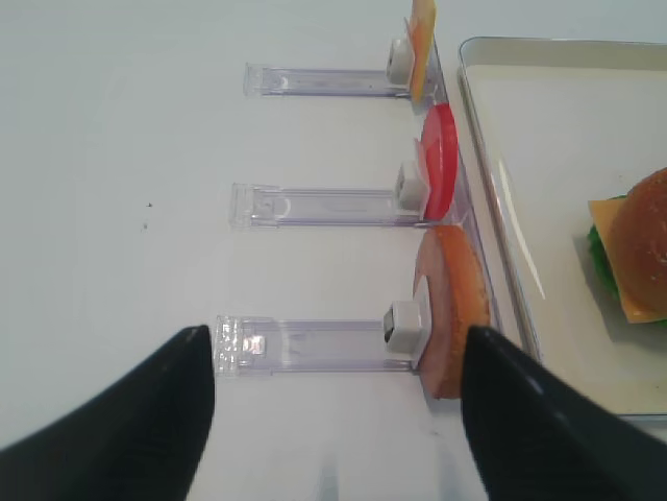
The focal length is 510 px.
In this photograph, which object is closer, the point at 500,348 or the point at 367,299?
the point at 500,348

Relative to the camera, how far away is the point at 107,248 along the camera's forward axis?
378 mm

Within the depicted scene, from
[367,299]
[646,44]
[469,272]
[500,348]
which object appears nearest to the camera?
[500,348]

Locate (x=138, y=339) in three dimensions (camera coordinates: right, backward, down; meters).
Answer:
(-0.129, -0.337, 0.074)

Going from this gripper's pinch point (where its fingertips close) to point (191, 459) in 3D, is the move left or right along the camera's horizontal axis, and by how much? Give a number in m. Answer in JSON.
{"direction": "left", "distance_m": 0.030}

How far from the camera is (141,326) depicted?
0.342m

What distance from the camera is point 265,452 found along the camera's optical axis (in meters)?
0.294

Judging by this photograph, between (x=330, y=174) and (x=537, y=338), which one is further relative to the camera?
(x=330, y=174)

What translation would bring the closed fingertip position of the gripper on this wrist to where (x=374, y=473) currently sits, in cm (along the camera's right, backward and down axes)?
(2.1, -16.5, 10.9)

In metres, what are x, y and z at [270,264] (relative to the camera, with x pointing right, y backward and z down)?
(-0.047, -0.371, 0.027)

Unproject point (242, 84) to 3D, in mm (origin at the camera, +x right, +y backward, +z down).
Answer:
(-88, -485, -135)

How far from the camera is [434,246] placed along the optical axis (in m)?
0.285

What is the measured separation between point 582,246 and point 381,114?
202 millimetres

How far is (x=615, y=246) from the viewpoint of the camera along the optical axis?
321 mm

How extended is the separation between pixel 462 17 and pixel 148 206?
0.379 metres

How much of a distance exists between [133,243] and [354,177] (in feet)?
0.585

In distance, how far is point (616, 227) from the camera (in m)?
0.325

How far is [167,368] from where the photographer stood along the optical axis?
0.094 meters

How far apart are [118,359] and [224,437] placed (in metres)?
0.089

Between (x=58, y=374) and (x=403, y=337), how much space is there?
217 mm

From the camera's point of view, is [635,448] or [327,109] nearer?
[635,448]

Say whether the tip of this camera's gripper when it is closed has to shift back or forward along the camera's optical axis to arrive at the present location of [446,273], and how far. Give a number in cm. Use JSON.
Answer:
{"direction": "forward", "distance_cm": 14.0}

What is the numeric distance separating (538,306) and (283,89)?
294 mm

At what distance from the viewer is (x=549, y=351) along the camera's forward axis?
32.7 cm

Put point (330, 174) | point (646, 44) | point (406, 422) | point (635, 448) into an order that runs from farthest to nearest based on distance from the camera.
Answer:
point (646, 44)
point (330, 174)
point (406, 422)
point (635, 448)

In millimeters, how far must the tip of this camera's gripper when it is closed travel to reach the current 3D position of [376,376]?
212

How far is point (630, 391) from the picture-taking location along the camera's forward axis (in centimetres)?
30.9
